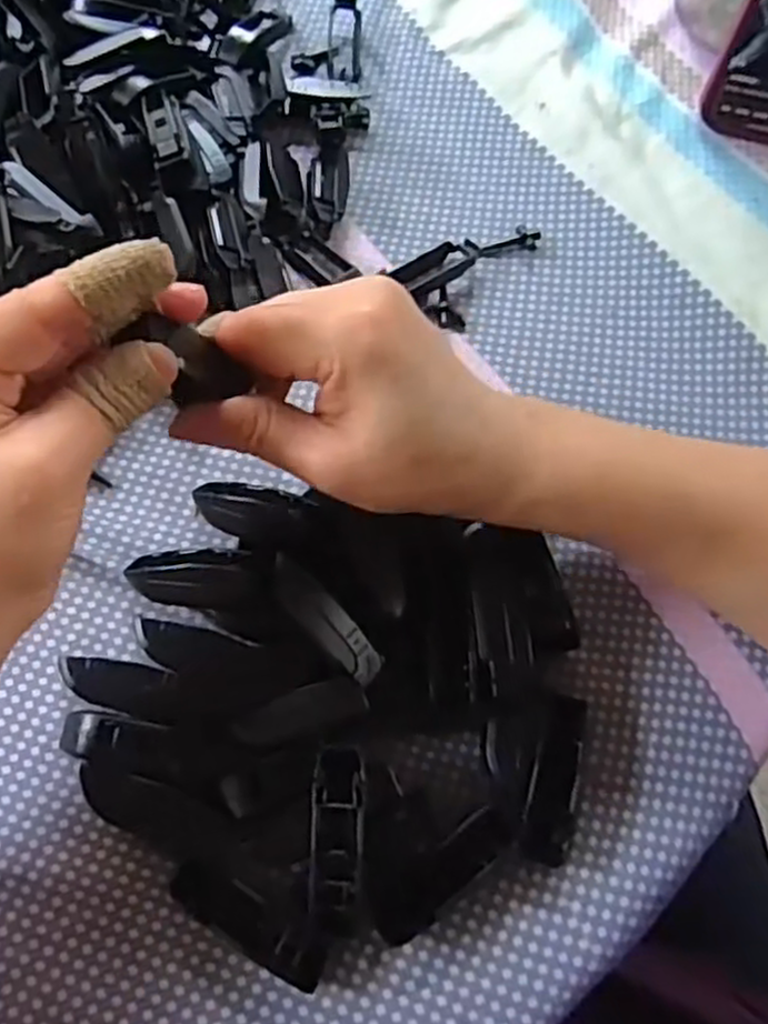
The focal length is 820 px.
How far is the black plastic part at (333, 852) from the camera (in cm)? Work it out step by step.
Edge pixels: (339, 747), (333, 935)
Physical span ≈ 6.1 cm
Span in the image = √((339 - 333)² + (935 - 747)²) = 188 px
Distance = focal length · physical span / span in the image = 820 · 6.1 / 188 = 26.6 cm
